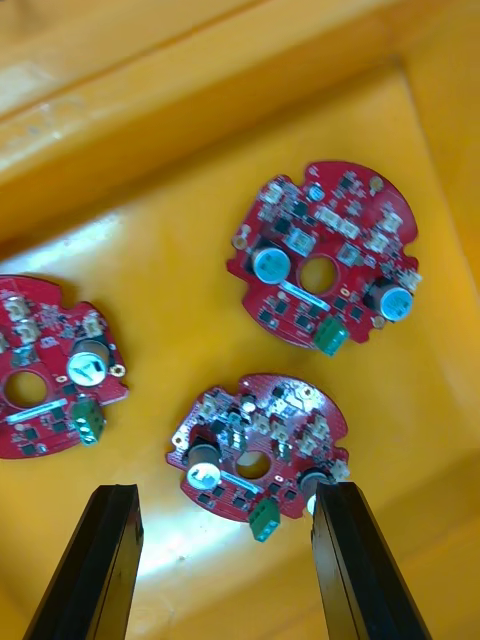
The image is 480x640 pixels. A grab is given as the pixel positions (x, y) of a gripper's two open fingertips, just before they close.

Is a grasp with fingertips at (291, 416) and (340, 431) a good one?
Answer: Yes

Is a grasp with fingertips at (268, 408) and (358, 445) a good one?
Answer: Yes

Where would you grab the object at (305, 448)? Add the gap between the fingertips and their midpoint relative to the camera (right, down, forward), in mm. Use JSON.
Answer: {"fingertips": [[276, 408], [351, 447]], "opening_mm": 48, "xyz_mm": [43, 60, 199]}

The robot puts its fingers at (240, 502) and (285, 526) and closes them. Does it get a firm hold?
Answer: Yes

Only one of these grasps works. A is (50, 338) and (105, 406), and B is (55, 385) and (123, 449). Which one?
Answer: B

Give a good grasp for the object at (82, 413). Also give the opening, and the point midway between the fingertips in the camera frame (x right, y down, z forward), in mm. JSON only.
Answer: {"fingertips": [[58, 427], [120, 410]], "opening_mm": 31, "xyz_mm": [-67, 52, 186]}

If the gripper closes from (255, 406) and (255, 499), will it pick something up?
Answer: No

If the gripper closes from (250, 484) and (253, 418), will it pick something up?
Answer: No

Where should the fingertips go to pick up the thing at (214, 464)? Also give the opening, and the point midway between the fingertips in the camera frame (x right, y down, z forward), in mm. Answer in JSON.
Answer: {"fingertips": [[164, 460], [239, 456]], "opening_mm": 38, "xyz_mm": [-14, 74, 197]}

